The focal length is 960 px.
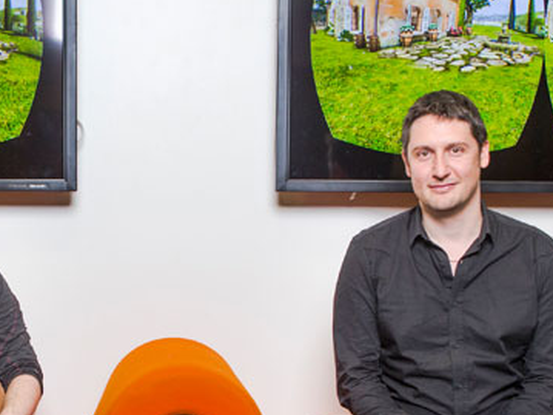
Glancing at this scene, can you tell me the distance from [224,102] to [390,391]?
0.90 meters

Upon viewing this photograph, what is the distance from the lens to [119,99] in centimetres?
259

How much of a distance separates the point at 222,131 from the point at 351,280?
613 millimetres

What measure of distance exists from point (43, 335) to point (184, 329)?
0.38 meters

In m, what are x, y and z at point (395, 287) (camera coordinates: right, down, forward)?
(0.27, 0.18, 2.22)

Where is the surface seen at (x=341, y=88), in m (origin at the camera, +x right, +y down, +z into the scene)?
(0.16, -0.30, 2.59)

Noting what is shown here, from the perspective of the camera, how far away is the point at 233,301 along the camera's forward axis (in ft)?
8.58

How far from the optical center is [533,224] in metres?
2.73

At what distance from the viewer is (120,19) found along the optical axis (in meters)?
2.59

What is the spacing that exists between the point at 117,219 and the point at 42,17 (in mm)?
554

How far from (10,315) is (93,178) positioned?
497 mm

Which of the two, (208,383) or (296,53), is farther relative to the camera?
(296,53)

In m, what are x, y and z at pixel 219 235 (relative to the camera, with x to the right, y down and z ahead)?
(-0.16, 0.08, 2.61)

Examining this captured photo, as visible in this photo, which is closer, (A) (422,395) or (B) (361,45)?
(A) (422,395)

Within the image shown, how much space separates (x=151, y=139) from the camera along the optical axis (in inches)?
102

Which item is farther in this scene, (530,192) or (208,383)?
(530,192)

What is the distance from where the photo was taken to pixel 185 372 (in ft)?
6.48

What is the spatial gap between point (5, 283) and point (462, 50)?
1.32 m

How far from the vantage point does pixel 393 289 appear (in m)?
2.22

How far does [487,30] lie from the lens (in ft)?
8.69

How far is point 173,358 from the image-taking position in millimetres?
2048
